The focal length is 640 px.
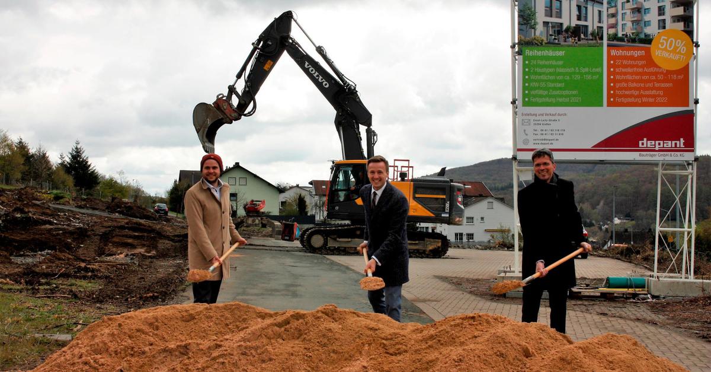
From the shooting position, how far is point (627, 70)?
1177 cm

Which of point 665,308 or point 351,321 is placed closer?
point 351,321

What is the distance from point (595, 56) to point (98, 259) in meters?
10.7

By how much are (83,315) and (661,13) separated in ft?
36.6

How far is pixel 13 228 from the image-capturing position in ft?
50.9

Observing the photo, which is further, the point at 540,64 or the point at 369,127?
the point at 369,127

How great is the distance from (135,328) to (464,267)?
15.5 metres

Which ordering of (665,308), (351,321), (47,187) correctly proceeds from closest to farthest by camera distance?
(351,321) → (665,308) → (47,187)

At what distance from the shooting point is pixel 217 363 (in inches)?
144

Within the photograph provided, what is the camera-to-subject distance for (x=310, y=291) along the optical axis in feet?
34.1

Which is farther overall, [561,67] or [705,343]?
[561,67]

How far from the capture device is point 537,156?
17.2 feet

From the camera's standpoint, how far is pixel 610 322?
843 cm

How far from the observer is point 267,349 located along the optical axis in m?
3.81

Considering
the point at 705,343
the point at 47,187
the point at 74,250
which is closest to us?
the point at 705,343

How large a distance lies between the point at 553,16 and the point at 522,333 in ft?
32.3

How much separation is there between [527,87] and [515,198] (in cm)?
218

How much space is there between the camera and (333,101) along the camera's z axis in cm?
2139

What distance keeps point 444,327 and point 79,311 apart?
16.0 feet

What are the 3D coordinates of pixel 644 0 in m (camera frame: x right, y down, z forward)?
(5.68, -3.63, 12.54)

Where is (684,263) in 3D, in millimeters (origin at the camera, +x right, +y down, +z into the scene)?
(5803, 1371, 11281)

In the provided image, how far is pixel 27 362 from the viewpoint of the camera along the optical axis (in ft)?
15.6

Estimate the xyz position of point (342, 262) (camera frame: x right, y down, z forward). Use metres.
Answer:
(-0.36, 2.14, 17.86)
